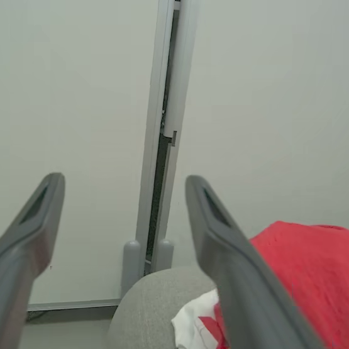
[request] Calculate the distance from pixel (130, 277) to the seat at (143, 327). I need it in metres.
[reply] About 0.396 m.
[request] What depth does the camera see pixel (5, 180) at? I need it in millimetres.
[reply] About 582 mm.
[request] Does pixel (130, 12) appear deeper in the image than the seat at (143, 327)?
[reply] Yes.
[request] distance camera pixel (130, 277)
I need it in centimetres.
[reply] About 75.0 cm.
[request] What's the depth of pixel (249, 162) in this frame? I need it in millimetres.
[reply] About 748 mm.
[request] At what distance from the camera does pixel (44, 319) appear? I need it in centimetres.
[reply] About 75.6 cm.
